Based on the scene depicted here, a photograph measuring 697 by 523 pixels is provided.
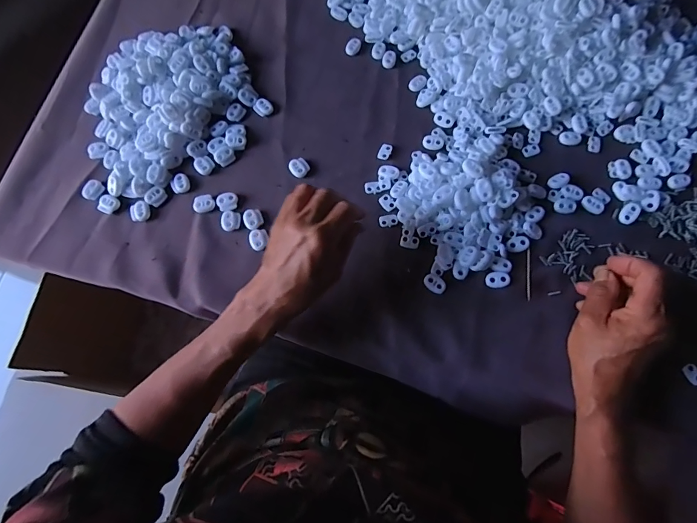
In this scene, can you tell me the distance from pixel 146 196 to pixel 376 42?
1.037ft

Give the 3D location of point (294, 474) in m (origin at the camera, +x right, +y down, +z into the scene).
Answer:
(-0.039, 0.154, 0.285)

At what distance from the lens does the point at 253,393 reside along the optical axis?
16.63 inches

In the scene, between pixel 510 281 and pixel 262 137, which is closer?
pixel 510 281

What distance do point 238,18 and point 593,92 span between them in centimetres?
42.8

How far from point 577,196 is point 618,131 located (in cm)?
9.6

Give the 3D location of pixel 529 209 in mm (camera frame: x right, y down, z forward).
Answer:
(186, -53, 406)

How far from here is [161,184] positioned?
424 mm

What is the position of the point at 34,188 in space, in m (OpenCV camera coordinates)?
(-0.345, -0.080, 0.434)

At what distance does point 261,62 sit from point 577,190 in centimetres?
38.4

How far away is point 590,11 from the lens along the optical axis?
0.421 meters

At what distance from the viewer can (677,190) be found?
41.1cm

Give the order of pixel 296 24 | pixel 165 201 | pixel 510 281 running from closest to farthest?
1. pixel 510 281
2. pixel 165 201
3. pixel 296 24

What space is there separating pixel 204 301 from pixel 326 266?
5.82 inches

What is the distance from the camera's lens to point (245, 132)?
1.449 feet

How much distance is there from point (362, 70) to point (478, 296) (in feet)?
0.958

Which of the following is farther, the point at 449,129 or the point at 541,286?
the point at 449,129

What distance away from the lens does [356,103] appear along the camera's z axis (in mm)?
451

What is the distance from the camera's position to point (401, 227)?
0.404 meters

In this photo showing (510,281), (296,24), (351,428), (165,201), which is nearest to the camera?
(351,428)

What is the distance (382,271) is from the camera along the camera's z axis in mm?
399

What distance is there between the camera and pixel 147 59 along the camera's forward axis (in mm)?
447

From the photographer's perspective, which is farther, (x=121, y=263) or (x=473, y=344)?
(x=121, y=263)
